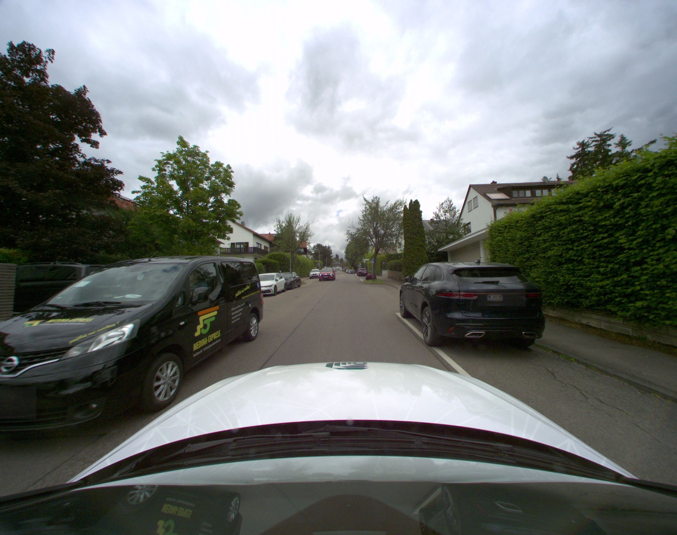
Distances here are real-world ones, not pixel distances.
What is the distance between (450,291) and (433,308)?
0.49 meters

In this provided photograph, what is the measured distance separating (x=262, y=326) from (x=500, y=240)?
777 cm

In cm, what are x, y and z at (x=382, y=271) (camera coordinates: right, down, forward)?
(653, 87, 4177)

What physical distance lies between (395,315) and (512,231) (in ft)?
14.1

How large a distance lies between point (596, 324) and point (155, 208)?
60.7 feet

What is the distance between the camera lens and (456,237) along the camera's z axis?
22.6 m

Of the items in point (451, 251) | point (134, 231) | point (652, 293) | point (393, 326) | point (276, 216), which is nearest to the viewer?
point (652, 293)

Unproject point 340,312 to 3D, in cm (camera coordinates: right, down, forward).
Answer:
(-10, 160, 895)

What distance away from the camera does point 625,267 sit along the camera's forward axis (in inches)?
181

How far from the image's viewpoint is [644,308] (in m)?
4.36

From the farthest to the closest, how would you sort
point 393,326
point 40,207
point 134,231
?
point 134,231 → point 40,207 → point 393,326

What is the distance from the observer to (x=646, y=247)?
165 inches

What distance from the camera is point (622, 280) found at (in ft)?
15.3

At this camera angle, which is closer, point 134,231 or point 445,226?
point 134,231

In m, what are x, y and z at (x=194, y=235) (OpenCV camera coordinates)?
(-10.00, -2.01, 17.01)

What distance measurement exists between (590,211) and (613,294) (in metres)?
1.61

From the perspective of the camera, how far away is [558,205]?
5839 mm

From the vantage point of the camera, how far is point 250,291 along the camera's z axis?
5445mm

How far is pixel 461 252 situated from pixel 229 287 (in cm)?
2003

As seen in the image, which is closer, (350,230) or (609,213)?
(609,213)

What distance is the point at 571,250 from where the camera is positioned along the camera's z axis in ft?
17.9

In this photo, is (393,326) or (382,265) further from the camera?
(382,265)

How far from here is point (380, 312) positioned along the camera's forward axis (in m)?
8.86
